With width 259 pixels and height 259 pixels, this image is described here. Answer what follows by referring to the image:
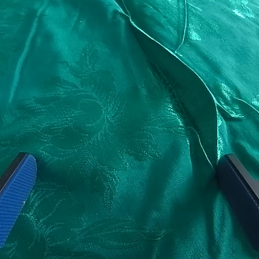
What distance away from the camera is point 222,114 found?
0.132m

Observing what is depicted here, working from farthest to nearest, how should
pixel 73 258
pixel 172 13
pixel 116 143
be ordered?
1. pixel 172 13
2. pixel 116 143
3. pixel 73 258

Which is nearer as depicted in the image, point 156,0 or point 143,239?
point 143,239

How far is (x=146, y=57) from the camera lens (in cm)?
15.5

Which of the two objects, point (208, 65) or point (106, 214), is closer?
point (106, 214)

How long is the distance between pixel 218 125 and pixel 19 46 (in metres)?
0.156

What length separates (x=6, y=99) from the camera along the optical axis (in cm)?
14.0

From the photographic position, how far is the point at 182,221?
10.5 cm

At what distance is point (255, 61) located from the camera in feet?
0.505

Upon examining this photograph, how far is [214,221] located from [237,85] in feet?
0.295

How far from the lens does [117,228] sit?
0.104 m

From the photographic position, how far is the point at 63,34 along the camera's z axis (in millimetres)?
168

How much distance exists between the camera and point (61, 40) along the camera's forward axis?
0.164 meters

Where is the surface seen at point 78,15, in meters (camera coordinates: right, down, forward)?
(-0.044, -0.097, 0.179)

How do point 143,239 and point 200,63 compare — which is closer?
point 143,239

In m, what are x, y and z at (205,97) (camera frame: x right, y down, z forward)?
(0.044, -0.017, 0.128)

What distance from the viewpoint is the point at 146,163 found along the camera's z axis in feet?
0.392

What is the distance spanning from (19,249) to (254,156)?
0.134 metres

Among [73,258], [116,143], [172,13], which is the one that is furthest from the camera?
[172,13]

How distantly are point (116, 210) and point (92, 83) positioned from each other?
3.13 inches

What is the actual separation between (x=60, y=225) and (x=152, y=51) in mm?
123

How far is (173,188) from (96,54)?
0.104 meters

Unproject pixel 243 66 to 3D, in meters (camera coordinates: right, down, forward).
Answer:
(0.084, -0.044, 0.151)
